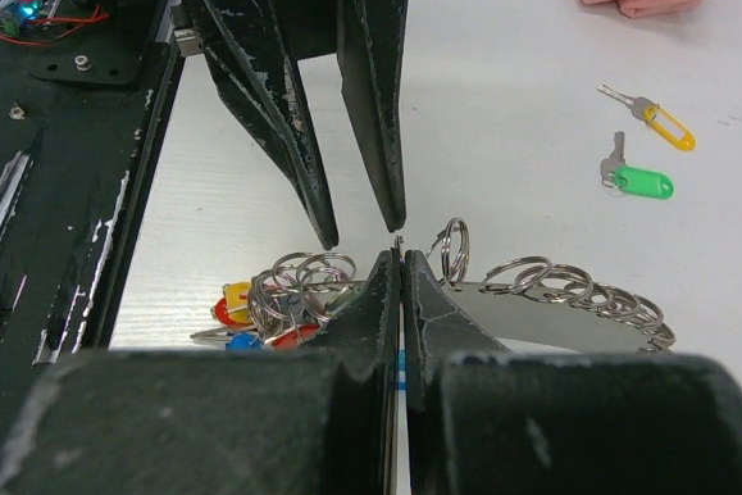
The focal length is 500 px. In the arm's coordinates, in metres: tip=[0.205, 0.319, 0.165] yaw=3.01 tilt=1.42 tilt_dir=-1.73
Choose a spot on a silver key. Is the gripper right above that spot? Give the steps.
Silver key: at (613, 162)
Where the gripper would land: (361, 369)
Gap right in the picture: about 0.186 m
Gap up in the picture: about 0.158 m
Picture right, in the arm's axes = (cos(yaw), sin(yaw)) = (cos(3.01), sin(3.01)) = (-0.991, 0.131)
Picture up, in the arm's axes = (-sin(yaw), cos(yaw)) = (-0.131, -0.991)
Move = gap right * picture right + gap up * picture up = 0.186 * (-0.991, 0.131) + 0.158 * (-0.131, -0.991) = (-0.205, -0.132) m
Goal = tip + move = (0.205, 0.319) + (-0.205, -0.132) = (0.000, 0.187) m
Length of the move = sqrt((-0.205)^2 + (-0.132)^2) = 0.244 m
Lined up (within 0.02 m)? 0.244 >= 0.02, so no
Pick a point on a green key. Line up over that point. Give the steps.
Green key: at (645, 182)
Where the gripper would land: (361, 369)
Gap right in the picture: about 0.207 m
Gap up in the picture: about 0.139 m
Picture right, in the arm's axes = (cos(yaw), sin(yaw)) = (cos(3.01), sin(3.01)) = (-0.991, 0.131)
Picture up, in the arm's axes = (-sin(yaw), cos(yaw)) = (-0.131, -0.991)
Move = gap right * picture right + gap up * picture up = 0.207 * (-0.991, 0.131) + 0.139 * (-0.131, -0.991) = (-0.223, -0.111) m
Goal = tip + move = (0.205, 0.319) + (-0.223, -0.111) = (-0.018, 0.208) m
Length of the move = sqrt((-0.223)^2 + (-0.111)^2) = 0.249 m
Lined up already (within 0.02 m)? 0.249 >= 0.02, so no
